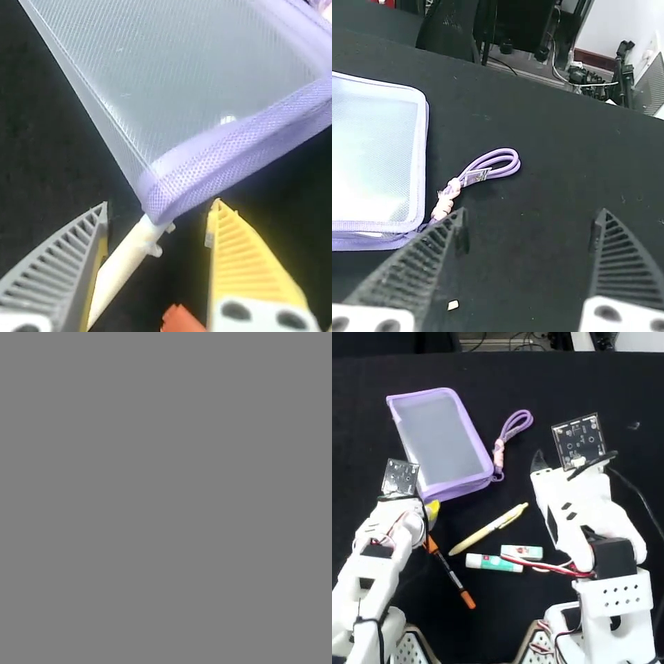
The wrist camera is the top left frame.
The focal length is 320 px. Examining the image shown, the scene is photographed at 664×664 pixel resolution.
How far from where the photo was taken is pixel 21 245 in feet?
0.529

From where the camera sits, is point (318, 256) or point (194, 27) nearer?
point (318, 256)

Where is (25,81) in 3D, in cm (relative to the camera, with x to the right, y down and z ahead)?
(-8.8, -5.3, 19.9)

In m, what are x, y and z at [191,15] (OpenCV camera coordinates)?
(0.017, -0.100, 0.218)

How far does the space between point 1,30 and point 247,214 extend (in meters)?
0.200

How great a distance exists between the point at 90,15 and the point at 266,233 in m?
0.179

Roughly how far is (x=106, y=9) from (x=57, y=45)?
0.144 feet

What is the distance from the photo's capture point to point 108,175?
0.177 metres

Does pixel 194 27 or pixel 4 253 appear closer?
pixel 4 253

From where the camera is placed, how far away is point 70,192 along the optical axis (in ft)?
0.563

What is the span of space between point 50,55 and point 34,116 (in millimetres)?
47

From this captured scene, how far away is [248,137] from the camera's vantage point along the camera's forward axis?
0.143m

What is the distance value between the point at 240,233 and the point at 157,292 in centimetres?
6.2

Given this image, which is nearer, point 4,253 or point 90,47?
point 4,253

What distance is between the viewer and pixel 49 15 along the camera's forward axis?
0.221 meters

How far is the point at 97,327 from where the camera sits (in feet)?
0.490

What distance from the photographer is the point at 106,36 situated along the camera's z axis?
0.213 meters

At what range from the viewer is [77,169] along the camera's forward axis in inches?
6.96

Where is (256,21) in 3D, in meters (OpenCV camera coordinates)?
(0.057, -0.092, 0.211)

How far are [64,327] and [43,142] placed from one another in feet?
0.418

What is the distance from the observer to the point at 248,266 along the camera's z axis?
10.2 centimetres
